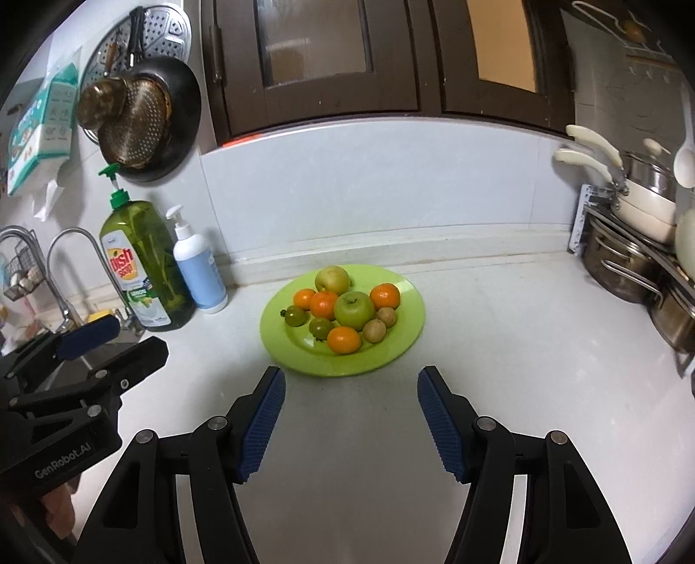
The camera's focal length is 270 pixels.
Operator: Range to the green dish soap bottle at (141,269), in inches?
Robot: About 12.0 inches
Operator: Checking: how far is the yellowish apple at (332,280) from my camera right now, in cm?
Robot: About 36.7 centimetres
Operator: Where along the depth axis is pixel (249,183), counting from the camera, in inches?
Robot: About 14.6 inches
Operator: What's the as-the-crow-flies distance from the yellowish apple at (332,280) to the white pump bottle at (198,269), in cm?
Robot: About 20.6 centimetres
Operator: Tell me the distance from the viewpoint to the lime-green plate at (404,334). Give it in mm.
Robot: About 308 millimetres
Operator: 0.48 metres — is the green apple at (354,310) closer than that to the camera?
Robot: Yes
